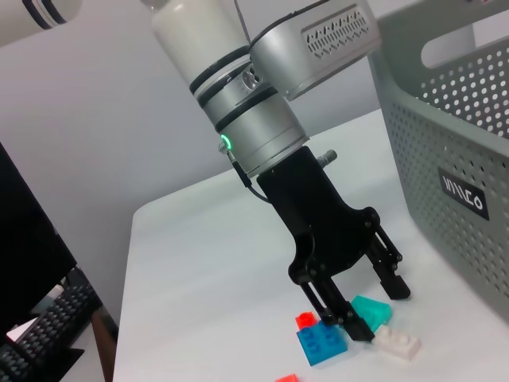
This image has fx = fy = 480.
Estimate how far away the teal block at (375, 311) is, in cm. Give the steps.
True size: about 3.3 cm
Endpoints: (361, 295), (386, 324)
Size in pixels = sqrt((386 - 361)^2 + (324 - 295)^2) = 38 px
Distance = focal length * true size / size in pixels = 480 * 3.3 / 38 = 41.7 cm
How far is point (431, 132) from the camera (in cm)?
33.8
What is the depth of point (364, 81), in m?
0.83
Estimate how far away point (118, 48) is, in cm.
70.7
